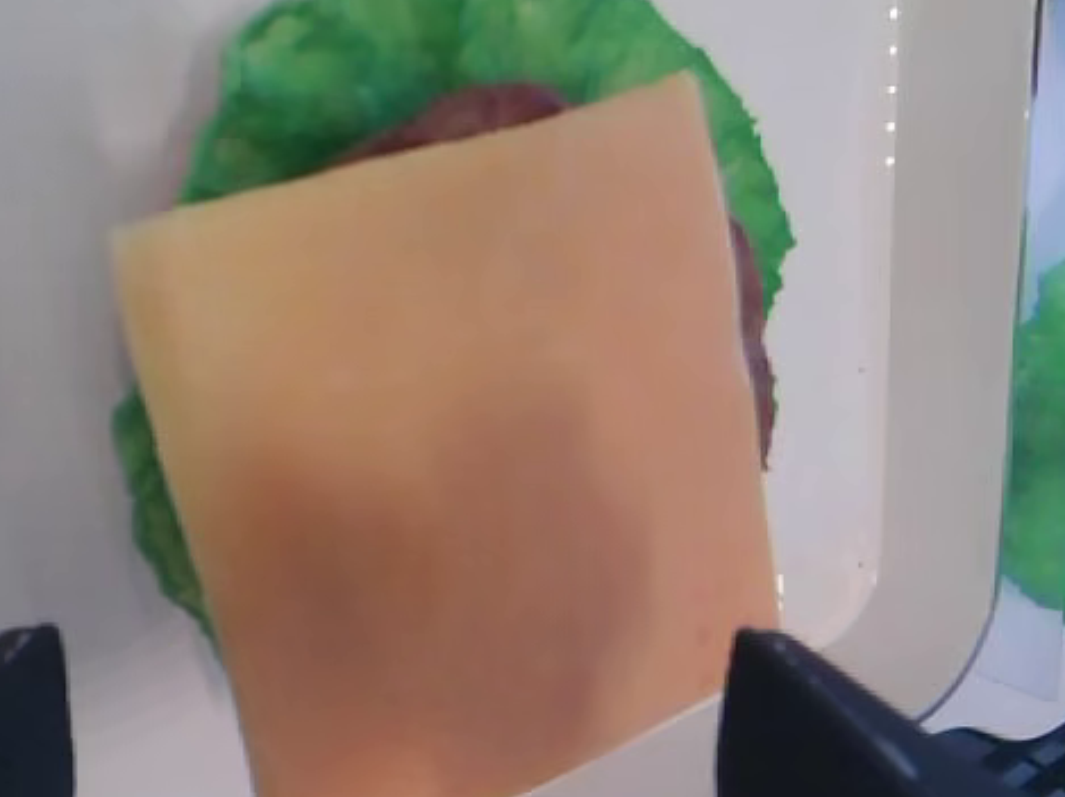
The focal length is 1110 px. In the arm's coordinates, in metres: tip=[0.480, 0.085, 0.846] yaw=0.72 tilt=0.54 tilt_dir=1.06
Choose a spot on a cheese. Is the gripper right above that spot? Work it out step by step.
Cheese: pixel (443, 491)
Spot straight below the gripper: (328, 622)
Error right in the image ≈ 0.015 m
Error up in the image ≈ 0.016 m
Image right, in the arm's axes = (cos(yaw), sin(yaw)) = (cos(0.72), sin(0.72)) = (0.752, 0.659)
Image up, in the arm's axes = (-sin(yaw), cos(yaw)) = (-0.659, 0.752)
Move = error right · image right + error up · image up = 0.015 · (0.752, 0.659) + 0.016 · (-0.659, 0.752) = (0.001, 0.022) m
Goal = tip + move = (0.480, 0.085) + (0.001, 0.022) = (0.481, 0.107) m
Length of the move = √(0.001² + 0.022²) = 0.022 m
Lined up (within 0.02 m)? 0.022 ≥ 0.02, so no
